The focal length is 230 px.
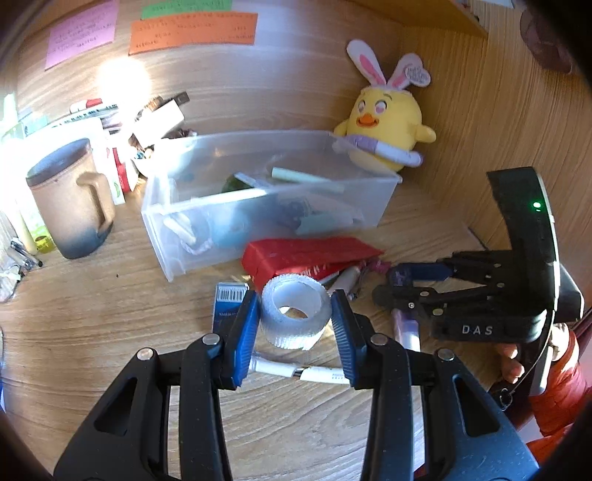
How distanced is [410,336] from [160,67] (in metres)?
0.465

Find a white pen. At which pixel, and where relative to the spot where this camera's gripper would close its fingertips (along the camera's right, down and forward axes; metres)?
[296,370], offset (0.001, 0.053, 0.003)

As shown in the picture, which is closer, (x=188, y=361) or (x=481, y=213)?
(x=188, y=361)

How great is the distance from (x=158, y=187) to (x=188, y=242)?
70 millimetres

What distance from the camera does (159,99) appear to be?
235 millimetres

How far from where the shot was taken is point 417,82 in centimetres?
31.0

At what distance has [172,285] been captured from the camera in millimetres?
178

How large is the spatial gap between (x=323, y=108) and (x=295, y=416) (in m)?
0.481

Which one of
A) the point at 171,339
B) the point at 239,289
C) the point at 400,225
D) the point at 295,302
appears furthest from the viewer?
the point at 400,225

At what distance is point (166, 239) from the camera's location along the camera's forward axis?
0.507ft

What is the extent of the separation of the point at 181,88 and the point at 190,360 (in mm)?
386

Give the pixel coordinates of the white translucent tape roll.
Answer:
[294, 315]

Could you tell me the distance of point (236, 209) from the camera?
169mm

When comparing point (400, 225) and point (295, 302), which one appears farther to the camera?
point (400, 225)

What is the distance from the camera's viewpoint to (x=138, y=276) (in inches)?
6.94

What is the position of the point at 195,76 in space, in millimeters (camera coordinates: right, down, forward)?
(-161, -263, 271)

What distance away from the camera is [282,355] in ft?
0.490

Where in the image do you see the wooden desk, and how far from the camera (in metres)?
(111, 315), 0.141 metres

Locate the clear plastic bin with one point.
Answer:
(373, 200)

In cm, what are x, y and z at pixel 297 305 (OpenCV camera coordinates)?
(0.2, 3.6, 12.0)

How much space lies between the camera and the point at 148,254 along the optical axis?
0.650 feet
